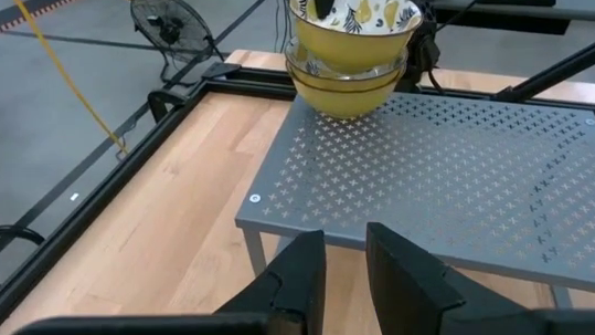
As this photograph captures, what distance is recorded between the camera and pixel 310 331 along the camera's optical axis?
6.8cm

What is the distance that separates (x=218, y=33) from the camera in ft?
9.823

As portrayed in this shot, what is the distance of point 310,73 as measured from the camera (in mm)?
328

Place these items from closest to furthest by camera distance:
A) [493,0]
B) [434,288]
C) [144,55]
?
[434,288] → [493,0] → [144,55]

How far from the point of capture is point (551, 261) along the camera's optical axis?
0.242m

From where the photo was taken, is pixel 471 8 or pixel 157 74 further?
pixel 157 74

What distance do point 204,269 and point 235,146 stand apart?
22.3 centimetres

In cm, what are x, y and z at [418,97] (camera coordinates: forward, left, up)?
(39.8, -13.6, 7.8)

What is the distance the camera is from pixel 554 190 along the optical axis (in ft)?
0.936

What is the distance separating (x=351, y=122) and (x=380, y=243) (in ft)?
0.969

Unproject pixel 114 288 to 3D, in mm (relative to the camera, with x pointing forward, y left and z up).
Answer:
(401, 205, -135)

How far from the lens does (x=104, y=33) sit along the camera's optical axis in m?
3.265

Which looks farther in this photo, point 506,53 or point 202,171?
point 506,53

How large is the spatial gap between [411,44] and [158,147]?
0.419 m

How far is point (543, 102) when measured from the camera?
0.591 m

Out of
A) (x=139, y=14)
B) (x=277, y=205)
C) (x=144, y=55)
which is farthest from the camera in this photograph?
(x=144, y=55)

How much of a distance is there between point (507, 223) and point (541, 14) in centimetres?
70.5

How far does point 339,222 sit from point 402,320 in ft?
0.680

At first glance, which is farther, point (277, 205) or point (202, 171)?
point (202, 171)

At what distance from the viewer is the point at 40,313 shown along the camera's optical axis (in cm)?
38.4

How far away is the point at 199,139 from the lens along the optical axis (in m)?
0.593

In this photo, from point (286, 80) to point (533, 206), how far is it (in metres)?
0.504

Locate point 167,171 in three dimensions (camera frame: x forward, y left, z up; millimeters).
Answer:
(539, 195, -7)
